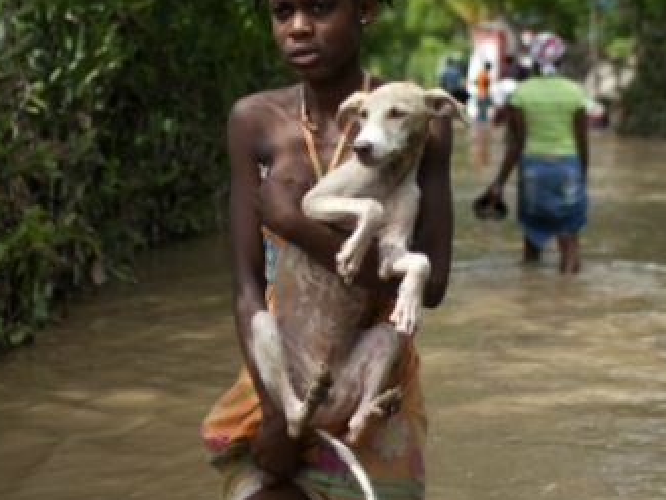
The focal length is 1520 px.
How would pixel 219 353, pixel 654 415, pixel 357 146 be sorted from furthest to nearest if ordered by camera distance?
pixel 219 353 > pixel 654 415 > pixel 357 146

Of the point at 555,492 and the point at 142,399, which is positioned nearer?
the point at 555,492

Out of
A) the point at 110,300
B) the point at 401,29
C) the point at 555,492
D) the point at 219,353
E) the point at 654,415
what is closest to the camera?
the point at 555,492

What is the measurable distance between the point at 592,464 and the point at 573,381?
1.63 metres

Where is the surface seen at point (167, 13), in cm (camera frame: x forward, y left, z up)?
(1137, 124, 177)

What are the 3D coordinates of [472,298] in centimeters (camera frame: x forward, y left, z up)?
(1047, -96, -34)

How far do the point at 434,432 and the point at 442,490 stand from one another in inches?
34.5

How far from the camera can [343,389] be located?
305cm

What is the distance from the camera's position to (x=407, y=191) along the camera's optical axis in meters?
3.11

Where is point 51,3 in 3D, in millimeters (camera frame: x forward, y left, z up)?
(8479, 1572, 1379)

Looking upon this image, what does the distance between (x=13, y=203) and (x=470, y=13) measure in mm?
40479

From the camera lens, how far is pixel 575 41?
4276 cm

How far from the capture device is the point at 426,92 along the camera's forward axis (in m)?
3.11

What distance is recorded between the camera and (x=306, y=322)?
10.3ft

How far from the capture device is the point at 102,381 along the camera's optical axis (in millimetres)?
7620

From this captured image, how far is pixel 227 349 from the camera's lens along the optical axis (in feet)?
28.2

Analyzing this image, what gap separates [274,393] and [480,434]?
3.77 meters

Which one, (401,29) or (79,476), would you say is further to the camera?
(401,29)

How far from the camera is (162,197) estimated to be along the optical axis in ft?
40.3

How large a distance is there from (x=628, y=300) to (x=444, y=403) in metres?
3.68

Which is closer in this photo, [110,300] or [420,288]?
[420,288]

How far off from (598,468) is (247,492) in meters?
3.25

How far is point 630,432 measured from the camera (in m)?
6.76
